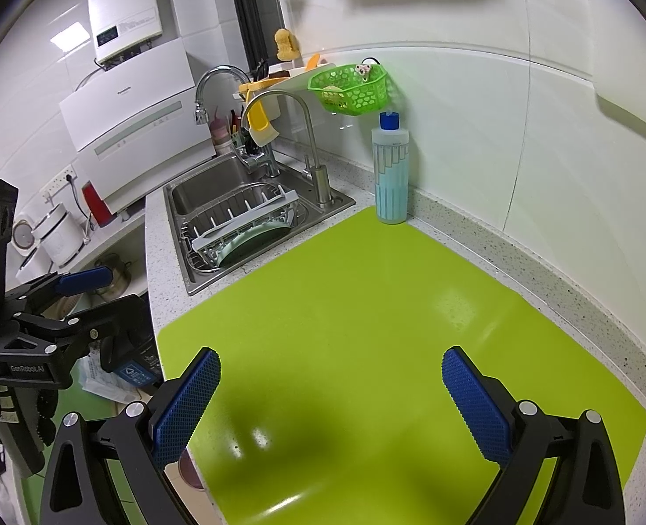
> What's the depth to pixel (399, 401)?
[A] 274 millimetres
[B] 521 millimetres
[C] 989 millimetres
[A]
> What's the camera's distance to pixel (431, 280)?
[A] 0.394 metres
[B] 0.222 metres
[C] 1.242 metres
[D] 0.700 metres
[A]
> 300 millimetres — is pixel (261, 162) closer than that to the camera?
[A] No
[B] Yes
[A]
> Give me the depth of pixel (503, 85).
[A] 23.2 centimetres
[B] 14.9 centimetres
[A]
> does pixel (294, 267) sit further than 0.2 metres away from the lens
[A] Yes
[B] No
[A]
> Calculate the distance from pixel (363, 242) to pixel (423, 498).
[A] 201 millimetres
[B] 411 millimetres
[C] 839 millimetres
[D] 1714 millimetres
[B]
